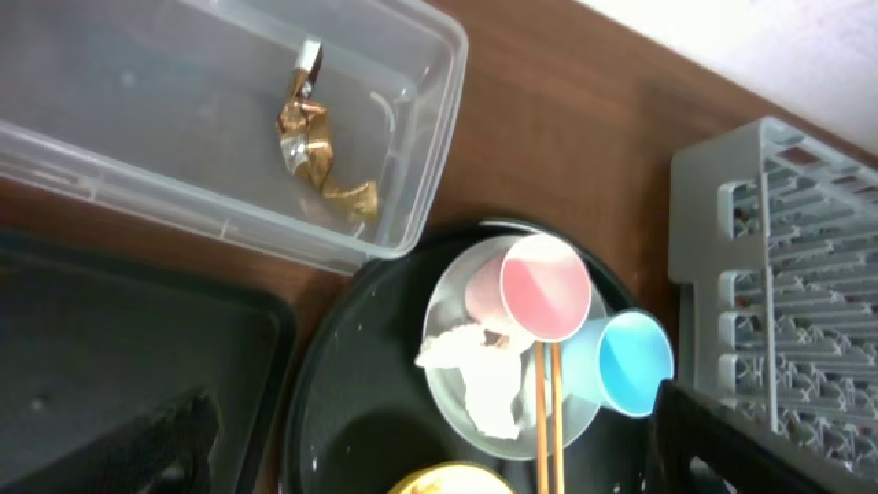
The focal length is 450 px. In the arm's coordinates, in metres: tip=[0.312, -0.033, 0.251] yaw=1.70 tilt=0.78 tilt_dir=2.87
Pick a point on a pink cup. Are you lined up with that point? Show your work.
Pink cup: at (528, 288)
Going straight down, the gripper lands at: (310, 371)
Gap right in the picture ≈ 0.145 m
Gap up in the picture ≈ 0.062 m
Picture right, in the arm's axes = (cos(yaw), sin(yaw)) = (cos(1.70), sin(1.70)) = (-0.129, 0.992)
Picture up, in the arm's axes = (-sin(yaw), cos(yaw)) = (-0.992, -0.129)
Move = gap right × picture right + gap up × picture up = 0.145 × (-0.129, 0.992) + 0.062 × (-0.992, -0.129) = (-0.080, 0.136) m
New position = tip + move = (0.312, -0.033) + (-0.080, 0.136) = (0.232, 0.103) m
Length of the move = √((-0.080)² + 0.136²) = 0.158 m
Lined up (within 0.02 m)? 0.158 ≥ 0.02, so no
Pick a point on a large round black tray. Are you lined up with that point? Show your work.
Large round black tray: at (371, 432)
Going straight down, the gripper lands at: (310, 371)
Gap right in the picture ≈ 0.051 m
Gap up in the picture ≈ -0.046 m
Picture right, in the arm's axes = (cos(yaw), sin(yaw)) = (cos(1.70), sin(1.70)) = (-0.129, 0.992)
Picture up, in the arm's axes = (-sin(yaw), cos(yaw)) = (-0.992, -0.129)
Move = gap right × picture right + gap up × picture up = 0.051 × (-0.129, 0.992) + (-0.046) × (-0.992, -0.129) = (0.039, 0.057) m
New position = tip + move = (0.312, -0.033) + (0.039, 0.057) = (0.351, 0.024) m
Length of the move = √(0.039² + 0.057²) = 0.069 m
Lined up (within 0.02 m)? 0.069 ≥ 0.02, so no
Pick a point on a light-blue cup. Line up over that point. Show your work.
Light-blue cup: at (618, 356)
Going straight down, the gripper lands at: (310, 371)
Gap right in the picture ≈ 0.243 m
Gap up in the picture ≈ 0.014 m
Picture right, in the arm's axes = (cos(yaw), sin(yaw)) = (cos(1.70), sin(1.70)) = (-0.129, 0.992)
Picture up, in the arm's axes = (-sin(yaw), cos(yaw)) = (-0.992, -0.129)
Move = gap right × picture right + gap up × picture up = 0.243 × (-0.129, 0.992) + 0.014 × (-0.992, -0.129) = (-0.045, 0.239) m
New position = tip + move = (0.312, -0.033) + (-0.045, 0.239) = (0.267, 0.206) m
Length of the move = √((-0.045)² + 0.239²) = 0.243 m
Lined up before the move (within 0.02 m)? 0.243 ≥ 0.02, so no
